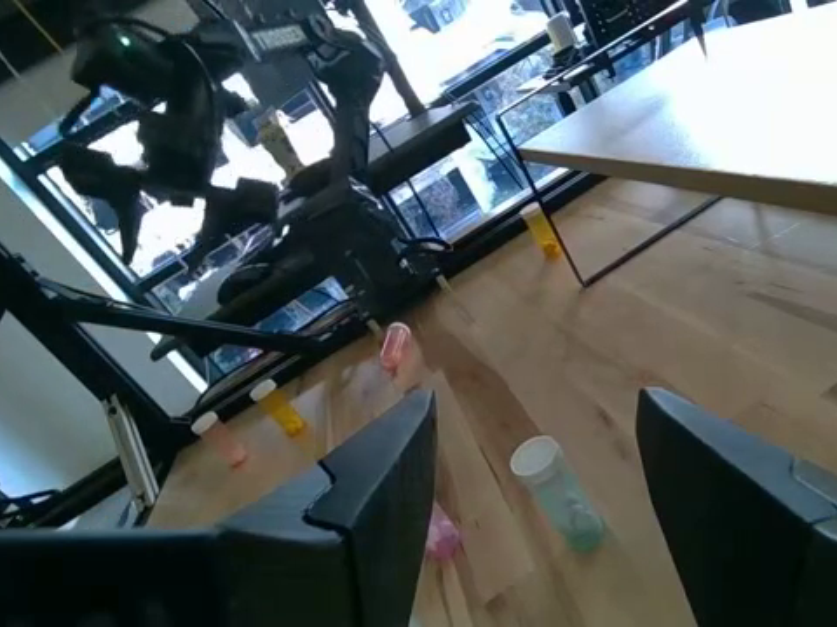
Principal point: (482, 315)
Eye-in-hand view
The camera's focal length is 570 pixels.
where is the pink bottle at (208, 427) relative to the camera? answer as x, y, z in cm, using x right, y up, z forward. [-29.9, -11.8, 58.9]
